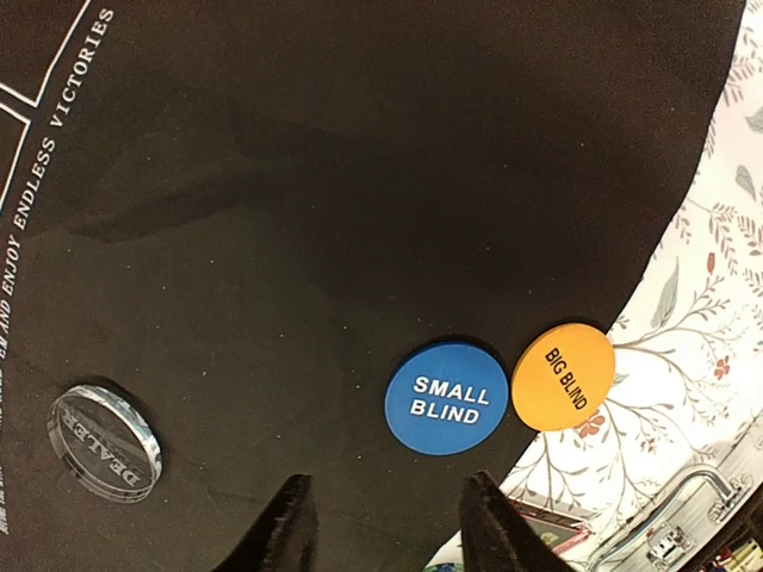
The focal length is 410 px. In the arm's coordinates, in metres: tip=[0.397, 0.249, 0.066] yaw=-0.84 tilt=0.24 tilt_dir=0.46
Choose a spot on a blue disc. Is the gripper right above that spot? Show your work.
Blue disc: pixel (446, 402)
Going straight down, the gripper lands at: (377, 393)
Gap right in the image ≈ 0.026 m
Gap up in the image ≈ -0.004 m
Image right, in the arm's axes = (cos(yaw), sin(yaw)) = (cos(-0.84), sin(-0.84)) = (0.667, -0.745)
Image up, in the arm's axes = (-sin(yaw), cos(yaw)) = (0.745, 0.667)
Move = gap right · image right + gap up · image up = 0.026 · (0.667, -0.745) + (-0.004) · (0.745, 0.667) = (0.014, -0.022) m
Target = tip + move = (0.397, 0.249) + (0.014, -0.022) = (0.411, 0.227) m
Distance to move = √(0.014² + (-0.022)²) = 0.026 m
Lined up (within 0.02 m)? 0.026 ≥ 0.02, so no
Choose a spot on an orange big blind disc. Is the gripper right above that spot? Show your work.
Orange big blind disc: pixel (563, 380)
Going straight down, the gripper lands at: (377, 393)
Gap right in the image ≈ 0.075 m
Gap up in the image ≈ 0.000 m
Image right, in the arm's axes = (cos(yaw), sin(yaw)) = (cos(-0.84), sin(-0.84)) = (0.667, -0.745)
Image up, in the arm's axes = (-sin(yaw), cos(yaw)) = (0.745, 0.667)
Move = gap right · image right + gap up · image up = 0.075 · (0.667, -0.745) + 0.000 · (0.745, 0.667) = (0.050, -0.056) m
Target = tip + move = (0.397, 0.249) + (0.050, -0.056) = (0.447, 0.193) m
Distance to move = √(0.050² + (-0.056)²) = 0.075 m
Lined up (within 0.02 m)? 0.075 ≥ 0.02, so no
